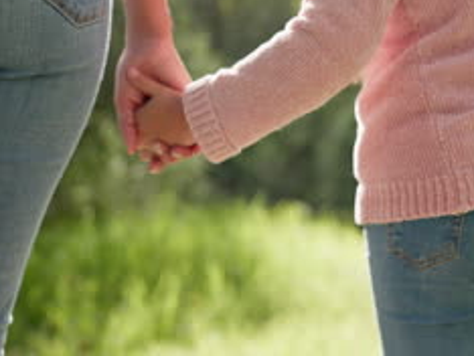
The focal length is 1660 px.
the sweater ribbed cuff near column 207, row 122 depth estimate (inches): 63.7
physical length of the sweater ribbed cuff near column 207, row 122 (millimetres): 81
